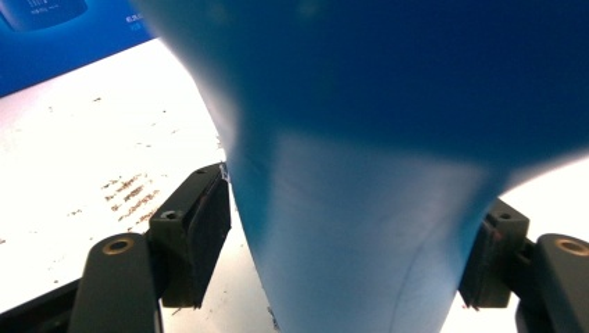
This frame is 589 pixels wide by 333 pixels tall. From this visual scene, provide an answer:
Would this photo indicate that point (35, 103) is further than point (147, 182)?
Yes

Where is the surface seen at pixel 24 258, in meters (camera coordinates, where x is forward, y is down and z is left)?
(0.171, 0.053, 0.154)

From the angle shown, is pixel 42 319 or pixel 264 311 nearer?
pixel 42 319

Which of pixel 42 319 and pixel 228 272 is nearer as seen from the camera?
pixel 42 319

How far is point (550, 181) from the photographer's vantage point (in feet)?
0.587

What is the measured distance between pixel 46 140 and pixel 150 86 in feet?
0.311

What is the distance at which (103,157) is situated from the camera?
8.81 inches

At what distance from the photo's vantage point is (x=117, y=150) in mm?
227

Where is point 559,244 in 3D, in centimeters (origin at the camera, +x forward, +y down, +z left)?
(6.4, 1.7, -5.7)

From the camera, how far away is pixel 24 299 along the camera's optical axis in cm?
15.4

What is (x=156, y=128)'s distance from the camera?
0.792ft

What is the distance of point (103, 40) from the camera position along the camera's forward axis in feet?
1.065

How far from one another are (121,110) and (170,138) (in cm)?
7.0

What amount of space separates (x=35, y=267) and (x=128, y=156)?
87mm

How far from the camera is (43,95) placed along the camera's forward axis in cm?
29.1

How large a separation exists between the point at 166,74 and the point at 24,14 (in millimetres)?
130

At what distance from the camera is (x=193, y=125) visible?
240mm
